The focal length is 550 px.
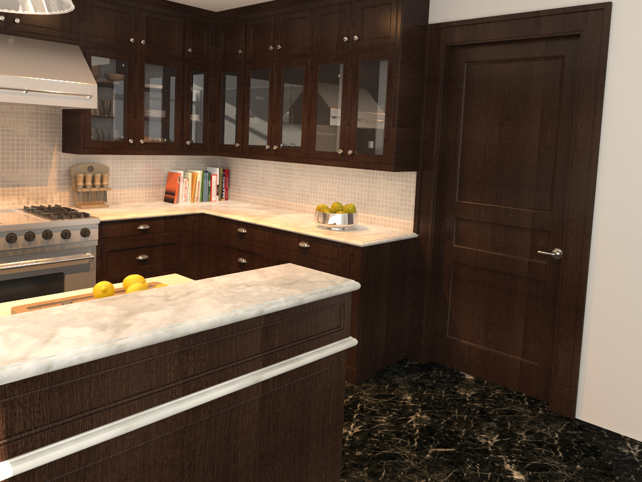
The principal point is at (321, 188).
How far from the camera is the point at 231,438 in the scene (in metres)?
1.46

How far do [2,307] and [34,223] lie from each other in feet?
5.94

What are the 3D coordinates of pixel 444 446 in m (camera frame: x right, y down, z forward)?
(0.63, 1.32, 2.83)

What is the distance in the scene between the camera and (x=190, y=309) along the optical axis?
1396 millimetres

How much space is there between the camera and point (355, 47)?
3807 millimetres

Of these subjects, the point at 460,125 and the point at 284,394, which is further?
the point at 460,125

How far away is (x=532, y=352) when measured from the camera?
344cm

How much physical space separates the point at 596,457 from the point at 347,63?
2750mm

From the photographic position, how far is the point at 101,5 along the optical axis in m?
4.11

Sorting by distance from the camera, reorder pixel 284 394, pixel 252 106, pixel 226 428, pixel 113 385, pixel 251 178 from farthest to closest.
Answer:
pixel 251 178 → pixel 252 106 → pixel 284 394 → pixel 226 428 → pixel 113 385

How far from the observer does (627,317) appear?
9.79 feet

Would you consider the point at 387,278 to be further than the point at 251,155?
No

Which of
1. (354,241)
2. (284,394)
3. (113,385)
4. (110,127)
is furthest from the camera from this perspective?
(110,127)

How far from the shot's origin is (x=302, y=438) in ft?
5.47

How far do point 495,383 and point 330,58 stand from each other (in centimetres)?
246

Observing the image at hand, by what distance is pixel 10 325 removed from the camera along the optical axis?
1231mm

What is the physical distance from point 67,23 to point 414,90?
2502 mm

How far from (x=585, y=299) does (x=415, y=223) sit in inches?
46.2

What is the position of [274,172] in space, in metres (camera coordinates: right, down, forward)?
(-0.40, -0.14, 4.86)

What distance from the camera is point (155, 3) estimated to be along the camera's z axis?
14.5 feet

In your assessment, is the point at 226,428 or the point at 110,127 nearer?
the point at 226,428

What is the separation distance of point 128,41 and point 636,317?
390 cm

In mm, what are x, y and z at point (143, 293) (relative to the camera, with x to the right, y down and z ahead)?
(-487, 287, 1517)
